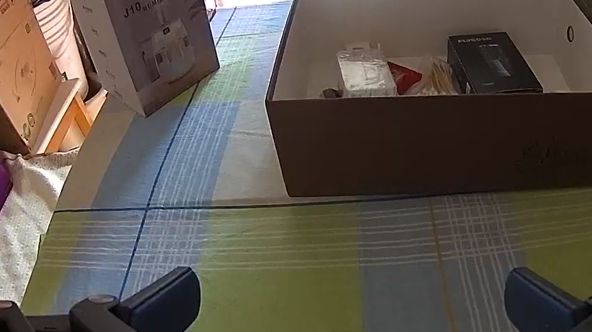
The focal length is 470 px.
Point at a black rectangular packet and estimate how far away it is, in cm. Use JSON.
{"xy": [494, 66], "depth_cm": 51.4}
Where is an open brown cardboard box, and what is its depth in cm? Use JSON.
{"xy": [457, 148], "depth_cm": 40.2}
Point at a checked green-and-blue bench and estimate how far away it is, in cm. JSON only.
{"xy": [300, 324], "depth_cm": 35.8}
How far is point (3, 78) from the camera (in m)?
0.957
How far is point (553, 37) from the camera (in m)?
0.576
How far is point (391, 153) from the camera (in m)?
0.408
